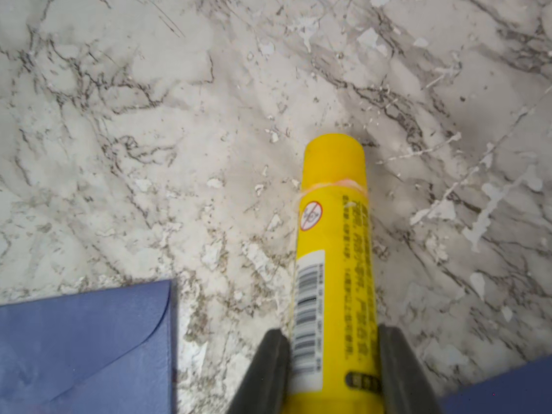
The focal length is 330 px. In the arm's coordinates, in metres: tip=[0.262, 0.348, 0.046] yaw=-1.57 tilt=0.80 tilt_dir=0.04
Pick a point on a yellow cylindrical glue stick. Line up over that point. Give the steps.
Yellow cylindrical glue stick: at (333, 406)
Going straight down, the gripper lands at: (326, 351)
Error right in the picture: about 0.002 m
Error up in the picture: about -0.006 m
Picture right, in the arm's axes = (cos(yaw), sin(yaw)) = (cos(-1.57), sin(-1.57)) = (0.001, -1.000)
Picture up, in the arm's axes = (-sin(yaw), cos(yaw)) = (1.000, 0.001)
Move = error right * picture right + error up * picture up = 0.002 * (0.001, -1.000) + (-0.006) * (1.000, 0.001) = (-0.006, -0.002) m
New position = tip + move = (0.262, 0.348) + (-0.006, -0.002) = (0.256, 0.346) m
Distance to move = sqrt((-0.006)^2 + (-0.002)^2) = 0.006 m
Lined up to begin with (within 0.02 m)? 0.006 < 0.02, so yes
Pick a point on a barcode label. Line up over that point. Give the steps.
Barcode label: at (310, 264)
Going straight down, the gripper lands at: (326, 351)
Error right in the picture: about -0.004 m
Error up in the picture: about 0.021 m
Picture right, in the arm's axes = (cos(yaw), sin(yaw)) = (cos(-1.57), sin(-1.57)) = (0.001, -1.000)
Picture up, in the arm's axes = (-sin(yaw), cos(yaw)) = (1.000, 0.001)
Move = error right * picture right + error up * picture up = -0.004 * (0.001, -1.000) + 0.021 * (1.000, 0.001) = (0.021, 0.004) m
New position = tip + move = (0.262, 0.348) + (0.021, 0.004) = (0.283, 0.352) m
Distance to move = sqrt(0.021^2 + 0.004^2) = 0.021 m
Lined up to begin with (within 0.02 m)? 0.021 >= 0.02, so no
